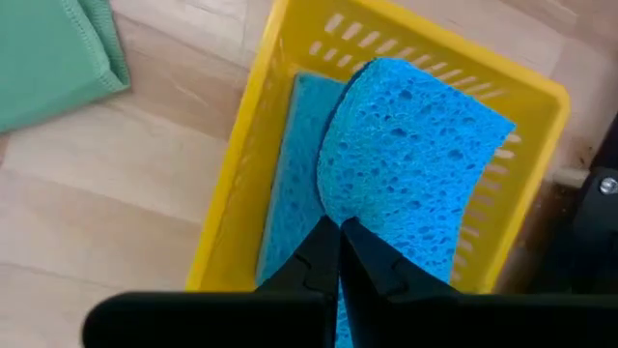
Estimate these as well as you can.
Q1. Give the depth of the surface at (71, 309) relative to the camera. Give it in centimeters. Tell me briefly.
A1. It's 15.3 centimeters away.

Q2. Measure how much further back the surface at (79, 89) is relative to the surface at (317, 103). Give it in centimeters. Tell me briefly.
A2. Just about 2.1 centimeters.

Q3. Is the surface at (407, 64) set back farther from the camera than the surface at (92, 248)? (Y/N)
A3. N.

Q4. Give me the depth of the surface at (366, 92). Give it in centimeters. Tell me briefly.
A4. Looks like 9.3 centimeters.

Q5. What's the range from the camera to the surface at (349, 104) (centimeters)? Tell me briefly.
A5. The camera is 9.5 centimeters from the surface at (349, 104).

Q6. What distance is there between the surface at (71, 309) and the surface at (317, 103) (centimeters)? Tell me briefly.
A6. It's about 15.6 centimeters.

